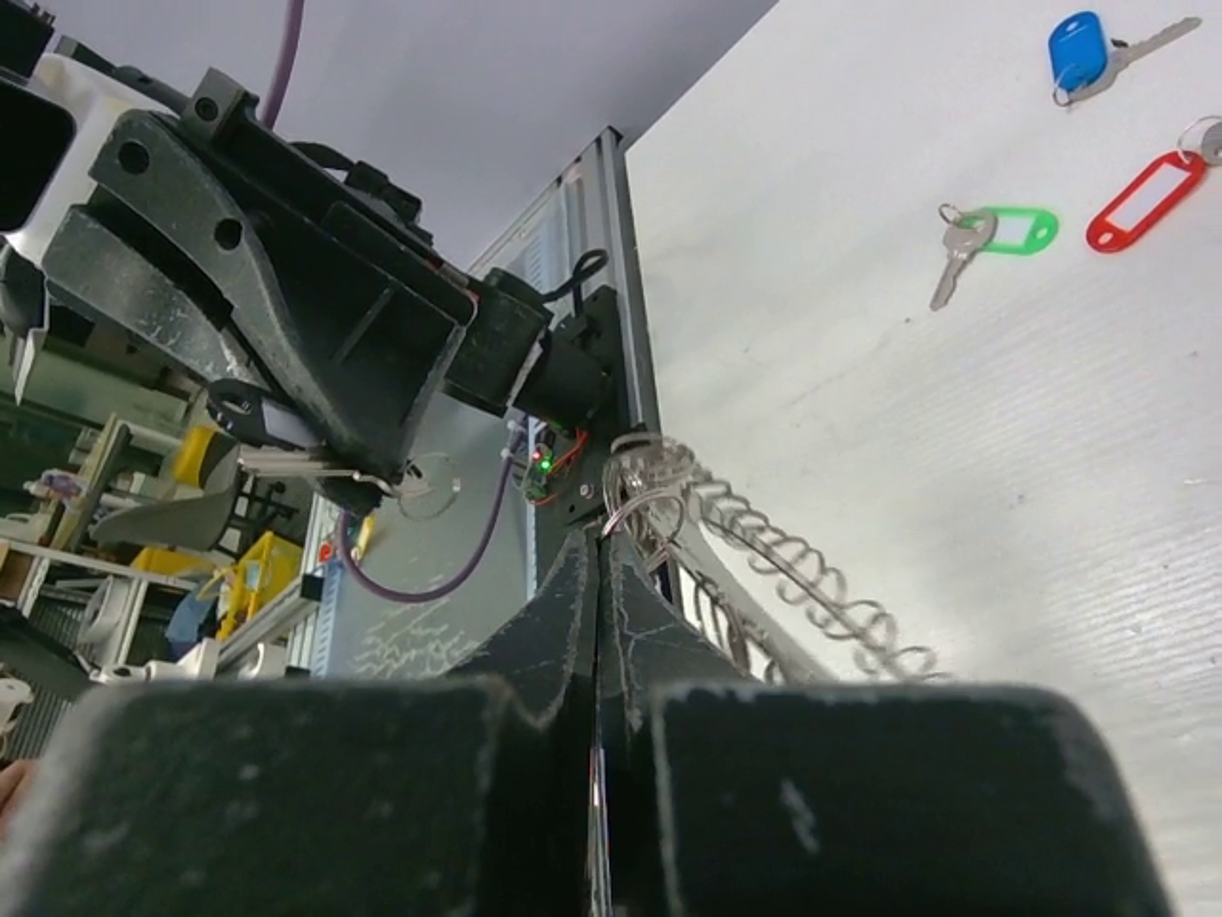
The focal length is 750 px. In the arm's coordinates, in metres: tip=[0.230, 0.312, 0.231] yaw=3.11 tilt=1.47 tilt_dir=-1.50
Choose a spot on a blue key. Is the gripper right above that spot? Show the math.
Blue key: pixel (1075, 42)
Going straight down, the gripper lands at: (1018, 714)
Error right in the image ≈ 0.115 m
Error up in the image ≈ 0.300 m
Image right, in the arm's axes = (cos(yaw), sin(yaw)) = (cos(3.11), sin(3.11)) = (-1.000, 0.032)
Image up, in the arm's axes = (-sin(yaw), cos(yaw)) = (-0.032, -1.000)
Move = error right * image right + error up * image up = 0.115 * (-1.000, 0.032) + 0.300 * (-0.032, -1.000) = (-0.125, -0.296) m
Target = tip + move = (0.230, 0.312) + (-0.125, -0.296) = (0.105, 0.016) m
Length of the move = sqrt((-0.125)^2 + (-0.296)^2) = 0.321 m
Lined up (within 0.02 m)? 0.321 >= 0.02, so no
